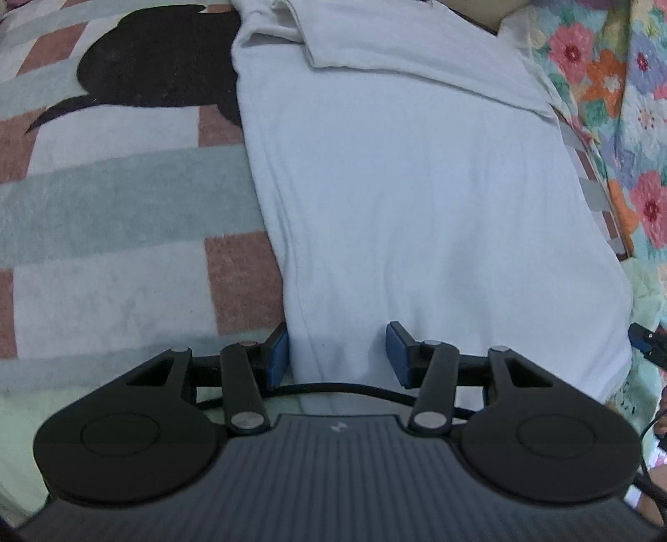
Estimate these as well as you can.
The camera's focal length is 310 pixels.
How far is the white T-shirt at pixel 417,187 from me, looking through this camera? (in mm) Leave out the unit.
229
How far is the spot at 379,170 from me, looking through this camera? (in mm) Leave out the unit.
222
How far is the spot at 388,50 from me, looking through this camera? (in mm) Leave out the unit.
265
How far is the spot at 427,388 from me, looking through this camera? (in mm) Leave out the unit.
74
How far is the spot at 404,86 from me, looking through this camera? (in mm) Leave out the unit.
264
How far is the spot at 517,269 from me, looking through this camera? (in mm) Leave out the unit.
246
